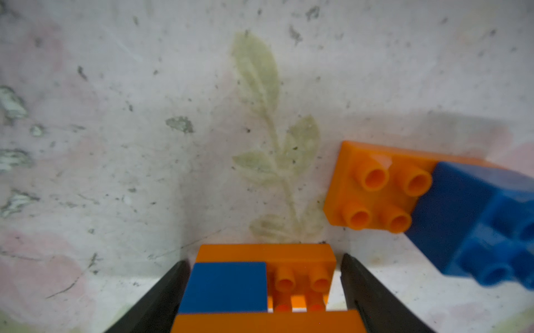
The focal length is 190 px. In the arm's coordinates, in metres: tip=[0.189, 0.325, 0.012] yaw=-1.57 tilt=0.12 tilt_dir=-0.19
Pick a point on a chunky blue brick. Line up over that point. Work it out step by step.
Chunky blue brick: pixel (468, 219)
Spot straight below the gripper: (265, 269)
Gap right in the picture: about 0.061 m
Gap up in the picture: about 0.046 m
Picture right, in the arm's axes = (cos(yaw), sin(yaw)) = (cos(-1.57), sin(-1.57)) = (0.001, -1.000)
Picture up, in the arm's axes = (-sin(yaw), cos(yaw)) = (1.000, 0.001)
Move = gap right * picture right + gap up * picture up = 0.061 * (0.001, -1.000) + 0.046 * (1.000, 0.001) = (0.046, -0.061) m
Target = tip + move = (0.189, 0.325) + (0.046, -0.061) = (0.235, 0.264) m
Length of the move = sqrt(0.046^2 + (-0.061)^2) = 0.076 m
Lined up to begin with (within 0.02 m)? 0.076 >= 0.02, so no
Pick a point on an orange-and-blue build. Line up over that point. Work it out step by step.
Orange-and-blue build: pixel (300, 253)
Spot straight below the gripper: (265, 269)
Gap right in the picture: about 0.017 m
Gap up in the picture: about 0.014 m
Picture right, in the arm's axes = (cos(yaw), sin(yaw)) = (cos(-1.57), sin(-1.57)) = (0.001, -1.000)
Picture up, in the arm's axes = (-sin(yaw), cos(yaw)) = (1.000, 0.001)
Move = gap right * picture right + gap up * picture up = 0.017 * (0.001, -1.000) + 0.014 * (1.000, 0.001) = (0.014, -0.017) m
Target = tip + move = (0.189, 0.325) + (0.014, -0.017) = (0.203, 0.308) m
Length of the move = sqrt(0.014^2 + (-0.017)^2) = 0.022 m
Lined up to begin with (within 0.02 m)? 0.022 >= 0.02, so no
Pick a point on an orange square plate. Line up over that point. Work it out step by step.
Orange square plate: pixel (373, 196)
Spot straight below the gripper: (265, 269)
Gap right in the picture: about 0.040 m
Gap up in the picture: about 0.046 m
Picture right, in the arm's axes = (cos(yaw), sin(yaw)) = (cos(-1.57), sin(-1.57)) = (0.001, -1.000)
Picture up, in the arm's axes = (-sin(yaw), cos(yaw)) = (1.000, 0.001)
Move = gap right * picture right + gap up * picture up = 0.040 * (0.001, -1.000) + 0.046 * (1.000, 0.001) = (0.046, -0.040) m
Target = tip + move = (0.189, 0.325) + (0.046, -0.040) = (0.235, 0.285) m
Length of the move = sqrt(0.046^2 + (-0.040)^2) = 0.061 m
Lined up to begin with (within 0.02 m)? 0.061 >= 0.02, so no
